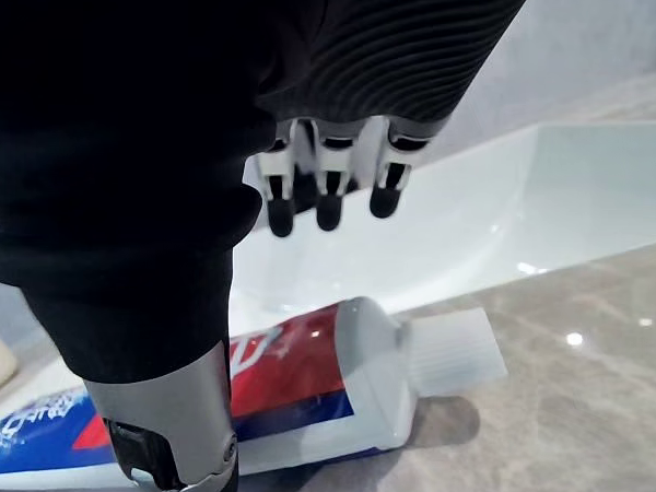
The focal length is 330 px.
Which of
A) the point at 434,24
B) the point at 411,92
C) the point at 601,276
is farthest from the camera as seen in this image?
the point at 601,276

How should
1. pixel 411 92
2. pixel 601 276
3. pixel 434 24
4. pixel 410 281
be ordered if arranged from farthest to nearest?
pixel 410 281
pixel 601 276
pixel 411 92
pixel 434 24

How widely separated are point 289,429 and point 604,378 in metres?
0.087

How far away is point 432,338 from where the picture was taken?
0.105 m

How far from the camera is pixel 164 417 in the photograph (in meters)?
0.063

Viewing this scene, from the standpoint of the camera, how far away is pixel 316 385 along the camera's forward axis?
0.094 meters

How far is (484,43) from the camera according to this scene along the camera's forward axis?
0.074m

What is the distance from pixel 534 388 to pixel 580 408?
0.012 m

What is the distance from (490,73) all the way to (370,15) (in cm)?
44.0

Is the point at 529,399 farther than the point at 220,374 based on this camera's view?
Yes

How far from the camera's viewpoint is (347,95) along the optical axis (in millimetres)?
85

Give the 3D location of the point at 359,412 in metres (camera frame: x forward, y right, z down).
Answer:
(0.092, 0.009, 0.048)

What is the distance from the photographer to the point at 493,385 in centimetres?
9.6

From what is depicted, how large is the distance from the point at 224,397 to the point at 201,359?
0.051ft

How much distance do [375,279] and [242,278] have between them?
17.3 cm

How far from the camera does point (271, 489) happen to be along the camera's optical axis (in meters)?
0.093

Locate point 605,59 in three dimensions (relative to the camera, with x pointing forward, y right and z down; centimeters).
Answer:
(40.4, 32.3, -21.7)

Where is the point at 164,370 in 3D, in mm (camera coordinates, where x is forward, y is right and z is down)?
(59, -30, 23)

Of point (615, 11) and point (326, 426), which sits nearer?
point (326, 426)

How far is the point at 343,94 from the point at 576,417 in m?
0.098

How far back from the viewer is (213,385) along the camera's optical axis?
0.069 metres

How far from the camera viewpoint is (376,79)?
8.0 centimetres

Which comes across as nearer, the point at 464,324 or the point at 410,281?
the point at 464,324
